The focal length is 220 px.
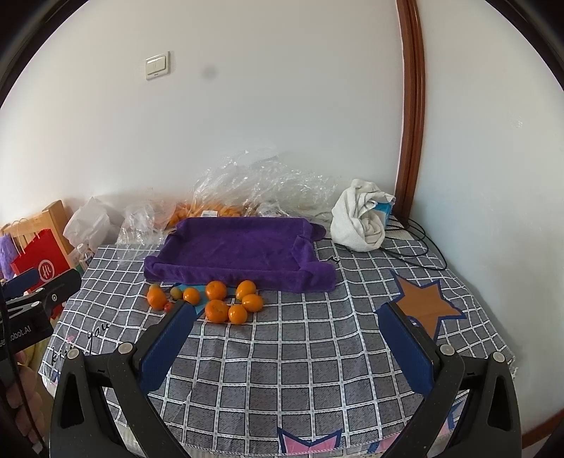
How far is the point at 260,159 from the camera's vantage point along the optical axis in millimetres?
623

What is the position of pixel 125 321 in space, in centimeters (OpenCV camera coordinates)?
(-30.7, 15.5, 31.1)

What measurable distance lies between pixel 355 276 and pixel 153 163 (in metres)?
0.693

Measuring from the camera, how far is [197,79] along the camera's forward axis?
1.550 feet

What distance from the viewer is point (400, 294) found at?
368mm

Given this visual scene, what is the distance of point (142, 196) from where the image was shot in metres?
0.653

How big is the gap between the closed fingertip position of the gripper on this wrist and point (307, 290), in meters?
0.271

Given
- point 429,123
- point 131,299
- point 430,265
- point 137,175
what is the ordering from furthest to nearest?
point 137,175 > point 429,123 > point 430,265 > point 131,299

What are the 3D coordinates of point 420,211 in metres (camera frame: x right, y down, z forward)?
(0.443, -0.095, 0.615)

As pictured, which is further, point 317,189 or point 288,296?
point 317,189

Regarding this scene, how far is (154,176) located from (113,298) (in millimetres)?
444

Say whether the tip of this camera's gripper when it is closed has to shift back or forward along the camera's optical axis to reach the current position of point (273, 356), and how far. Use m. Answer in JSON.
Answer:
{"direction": "forward", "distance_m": 0.156}

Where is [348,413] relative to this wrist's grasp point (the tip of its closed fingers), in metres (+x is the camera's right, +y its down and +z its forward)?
(0.079, 0.186, 0.077)

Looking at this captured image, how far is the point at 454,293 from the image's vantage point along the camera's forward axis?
358 millimetres

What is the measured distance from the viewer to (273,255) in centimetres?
47.8

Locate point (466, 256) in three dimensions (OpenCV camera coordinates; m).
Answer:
(0.462, 0.041, 0.416)

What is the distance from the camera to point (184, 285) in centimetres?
40.2

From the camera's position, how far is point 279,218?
1.824ft

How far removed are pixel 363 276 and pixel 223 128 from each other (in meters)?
0.553

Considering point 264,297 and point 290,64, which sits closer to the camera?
point 264,297

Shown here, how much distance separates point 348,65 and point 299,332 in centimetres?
70.5

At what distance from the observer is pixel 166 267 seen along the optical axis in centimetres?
39.7

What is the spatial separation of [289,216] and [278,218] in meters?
0.036

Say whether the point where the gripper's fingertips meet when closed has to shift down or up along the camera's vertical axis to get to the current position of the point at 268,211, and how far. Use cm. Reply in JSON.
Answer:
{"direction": "up", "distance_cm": 11.3}

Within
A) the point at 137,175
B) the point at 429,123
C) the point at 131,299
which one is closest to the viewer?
the point at 131,299

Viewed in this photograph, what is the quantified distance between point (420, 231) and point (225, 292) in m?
0.586

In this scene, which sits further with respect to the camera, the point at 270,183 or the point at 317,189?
the point at 270,183
